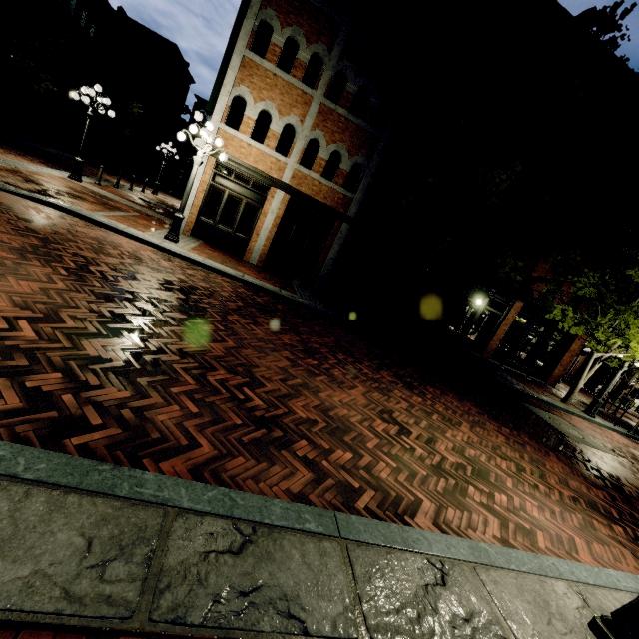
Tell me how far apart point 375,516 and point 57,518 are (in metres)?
2.47

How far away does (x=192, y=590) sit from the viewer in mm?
1711

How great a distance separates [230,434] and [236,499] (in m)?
0.92

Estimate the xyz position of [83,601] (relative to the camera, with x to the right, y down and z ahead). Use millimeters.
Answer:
(-1098, 1311, 1485)

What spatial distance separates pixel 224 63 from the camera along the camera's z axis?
1355 centimetres

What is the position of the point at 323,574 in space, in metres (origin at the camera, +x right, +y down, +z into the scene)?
(0.03, 1.69, 2.11)

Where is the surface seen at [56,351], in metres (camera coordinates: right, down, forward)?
(-2.64, 0.33, 3.21)

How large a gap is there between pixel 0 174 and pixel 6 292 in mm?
8319

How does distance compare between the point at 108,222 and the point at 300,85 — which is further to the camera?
the point at 300,85

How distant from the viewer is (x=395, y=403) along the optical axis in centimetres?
593

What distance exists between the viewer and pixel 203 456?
2.78 meters

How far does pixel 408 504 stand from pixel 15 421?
3557 mm

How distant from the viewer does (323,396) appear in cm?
489

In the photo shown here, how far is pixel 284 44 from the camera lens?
11344mm

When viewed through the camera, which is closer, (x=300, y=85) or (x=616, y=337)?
(x=300, y=85)

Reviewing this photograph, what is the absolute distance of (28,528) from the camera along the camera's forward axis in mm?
1650

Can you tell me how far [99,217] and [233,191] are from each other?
5.07 m

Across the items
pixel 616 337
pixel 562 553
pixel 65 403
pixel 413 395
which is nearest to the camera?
pixel 65 403

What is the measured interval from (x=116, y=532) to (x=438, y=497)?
333 cm

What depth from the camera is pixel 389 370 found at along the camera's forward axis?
25.5 feet

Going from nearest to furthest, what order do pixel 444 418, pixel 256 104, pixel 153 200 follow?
pixel 444 418 < pixel 256 104 < pixel 153 200

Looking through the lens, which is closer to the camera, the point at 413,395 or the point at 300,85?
the point at 413,395

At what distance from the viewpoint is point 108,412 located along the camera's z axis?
2779 mm
